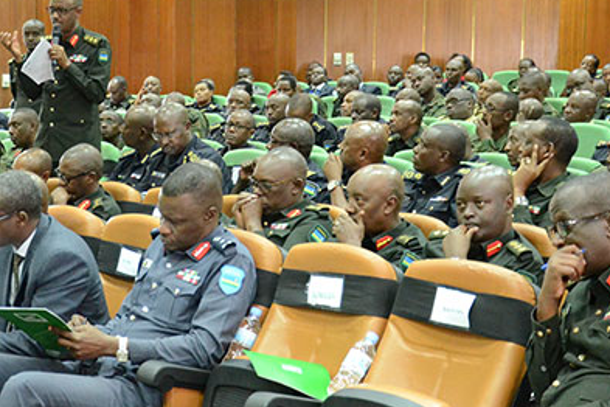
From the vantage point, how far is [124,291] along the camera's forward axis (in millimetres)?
4198

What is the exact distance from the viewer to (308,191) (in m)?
5.07

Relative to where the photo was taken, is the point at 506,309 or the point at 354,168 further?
the point at 354,168

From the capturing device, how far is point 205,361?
11.0 feet

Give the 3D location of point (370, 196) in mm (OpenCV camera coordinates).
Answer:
(217, -23, 4066)

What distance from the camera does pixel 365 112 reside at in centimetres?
910

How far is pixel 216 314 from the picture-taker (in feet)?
11.2

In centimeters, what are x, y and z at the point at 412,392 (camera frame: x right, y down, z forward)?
(26, 45, 291)

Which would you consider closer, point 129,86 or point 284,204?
point 284,204

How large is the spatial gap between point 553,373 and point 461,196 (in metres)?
0.99

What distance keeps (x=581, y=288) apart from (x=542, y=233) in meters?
1.10

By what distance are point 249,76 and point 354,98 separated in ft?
24.7

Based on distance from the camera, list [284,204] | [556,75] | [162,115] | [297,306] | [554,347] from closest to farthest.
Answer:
[554,347]
[297,306]
[284,204]
[162,115]
[556,75]

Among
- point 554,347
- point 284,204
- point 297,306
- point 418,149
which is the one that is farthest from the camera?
point 418,149

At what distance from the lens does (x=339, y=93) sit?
1337 cm

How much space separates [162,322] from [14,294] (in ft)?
1.88

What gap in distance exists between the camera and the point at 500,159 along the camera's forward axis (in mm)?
6206

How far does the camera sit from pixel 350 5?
58.2 feet

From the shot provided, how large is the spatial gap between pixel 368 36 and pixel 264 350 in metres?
14.7

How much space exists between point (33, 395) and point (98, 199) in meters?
2.31

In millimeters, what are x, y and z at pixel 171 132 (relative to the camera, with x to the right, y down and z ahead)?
(-699, -370, 6246)

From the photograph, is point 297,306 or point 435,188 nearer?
point 297,306

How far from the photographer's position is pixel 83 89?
6939 mm
